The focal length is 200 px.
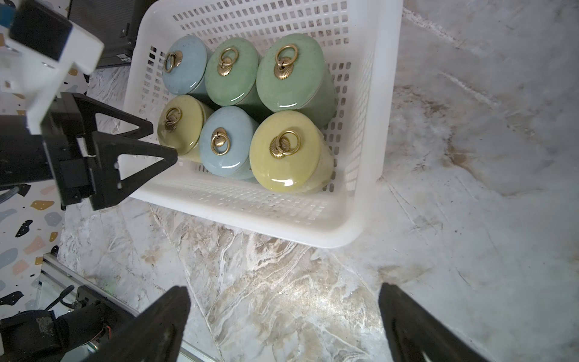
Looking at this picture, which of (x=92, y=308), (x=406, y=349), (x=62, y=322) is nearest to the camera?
(x=406, y=349)

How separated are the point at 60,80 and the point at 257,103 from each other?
0.575 ft

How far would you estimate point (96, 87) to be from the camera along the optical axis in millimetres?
538

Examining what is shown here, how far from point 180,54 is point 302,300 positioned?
0.35 m

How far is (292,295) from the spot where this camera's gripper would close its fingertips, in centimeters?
21.2

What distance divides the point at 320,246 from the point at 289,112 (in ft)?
0.41

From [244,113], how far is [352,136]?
140 millimetres

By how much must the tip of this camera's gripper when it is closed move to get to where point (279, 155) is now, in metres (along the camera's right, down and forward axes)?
(-0.006, -0.073, 0.101)

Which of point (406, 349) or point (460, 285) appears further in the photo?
point (460, 285)

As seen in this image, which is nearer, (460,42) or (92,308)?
(460,42)

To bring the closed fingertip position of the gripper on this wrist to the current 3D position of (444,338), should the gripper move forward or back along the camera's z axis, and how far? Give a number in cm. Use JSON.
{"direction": "back", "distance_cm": 3.3}

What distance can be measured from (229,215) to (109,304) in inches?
17.05

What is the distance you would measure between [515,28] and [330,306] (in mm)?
359

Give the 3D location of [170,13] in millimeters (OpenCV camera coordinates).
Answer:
(-167, -227, 296)

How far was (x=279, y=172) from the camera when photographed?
199 millimetres

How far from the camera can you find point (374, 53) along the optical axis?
0.569ft

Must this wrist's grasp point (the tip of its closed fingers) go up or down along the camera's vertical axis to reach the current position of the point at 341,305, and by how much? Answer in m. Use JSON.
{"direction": "down", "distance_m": 0.097}

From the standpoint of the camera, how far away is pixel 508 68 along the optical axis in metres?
0.22

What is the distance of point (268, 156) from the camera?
205mm

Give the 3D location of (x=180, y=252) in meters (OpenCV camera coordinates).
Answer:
(-0.190, 0.123, 0.369)

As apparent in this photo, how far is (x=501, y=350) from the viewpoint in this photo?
198mm

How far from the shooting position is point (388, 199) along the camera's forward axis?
248 millimetres

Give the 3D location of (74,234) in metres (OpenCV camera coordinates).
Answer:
(-0.536, 0.128, 0.514)

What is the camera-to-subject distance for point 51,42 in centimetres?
15.5

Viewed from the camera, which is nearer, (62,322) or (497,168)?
(497,168)

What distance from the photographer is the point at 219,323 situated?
32.4 cm

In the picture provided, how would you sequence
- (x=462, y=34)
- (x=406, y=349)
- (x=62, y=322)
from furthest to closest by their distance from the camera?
(x=62, y=322) > (x=462, y=34) > (x=406, y=349)
